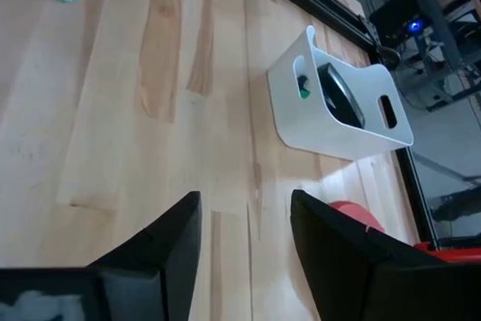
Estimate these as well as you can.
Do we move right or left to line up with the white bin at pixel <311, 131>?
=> right
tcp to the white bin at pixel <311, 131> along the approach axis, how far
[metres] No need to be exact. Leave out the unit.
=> 0.24
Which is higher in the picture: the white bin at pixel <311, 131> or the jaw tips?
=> the white bin at pixel <311, 131>
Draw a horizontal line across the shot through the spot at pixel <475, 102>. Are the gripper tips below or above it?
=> below
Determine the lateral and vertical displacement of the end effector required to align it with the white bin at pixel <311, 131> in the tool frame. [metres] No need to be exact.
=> right 0.09, then down 0.04
